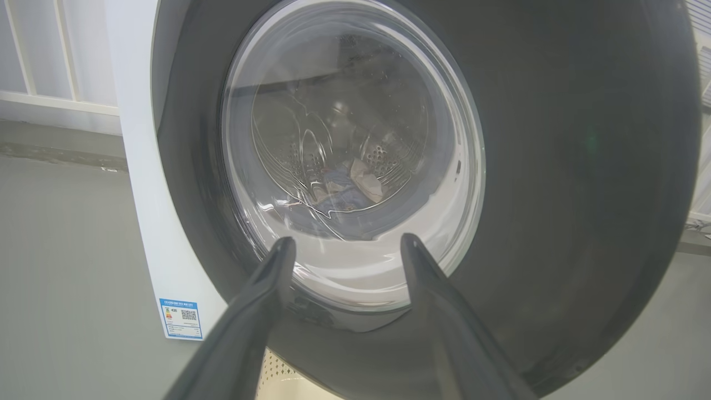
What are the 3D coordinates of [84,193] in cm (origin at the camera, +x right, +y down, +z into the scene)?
(-98.5, -7.6, 92.9)

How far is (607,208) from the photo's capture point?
141 mm

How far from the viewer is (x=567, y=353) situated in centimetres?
16.7

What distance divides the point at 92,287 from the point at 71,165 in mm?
814

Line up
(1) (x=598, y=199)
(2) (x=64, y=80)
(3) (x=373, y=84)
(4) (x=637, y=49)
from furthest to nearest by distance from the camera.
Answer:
(2) (x=64, y=80)
(3) (x=373, y=84)
(1) (x=598, y=199)
(4) (x=637, y=49)

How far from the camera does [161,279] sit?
458mm

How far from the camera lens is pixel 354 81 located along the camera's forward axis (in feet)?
1.174

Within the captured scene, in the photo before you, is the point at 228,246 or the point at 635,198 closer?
the point at 635,198

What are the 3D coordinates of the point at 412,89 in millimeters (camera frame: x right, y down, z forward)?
(74, -170, 364)

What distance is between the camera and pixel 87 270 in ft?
2.158

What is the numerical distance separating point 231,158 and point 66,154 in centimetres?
124.0

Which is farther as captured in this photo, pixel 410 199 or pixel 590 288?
pixel 410 199

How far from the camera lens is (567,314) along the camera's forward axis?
0.163 metres

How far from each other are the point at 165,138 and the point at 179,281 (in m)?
0.266

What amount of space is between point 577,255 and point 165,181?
46.3 cm

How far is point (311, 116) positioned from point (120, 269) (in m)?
0.694

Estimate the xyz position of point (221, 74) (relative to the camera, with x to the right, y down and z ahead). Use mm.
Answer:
(-157, -162, 305)

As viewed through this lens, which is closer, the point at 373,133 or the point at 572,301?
the point at 572,301

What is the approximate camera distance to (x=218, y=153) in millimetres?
350

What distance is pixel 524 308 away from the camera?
0.181m

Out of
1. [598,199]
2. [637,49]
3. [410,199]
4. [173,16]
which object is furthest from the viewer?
[410,199]

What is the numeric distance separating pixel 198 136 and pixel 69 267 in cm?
66.7

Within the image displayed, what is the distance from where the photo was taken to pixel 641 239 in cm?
13.3
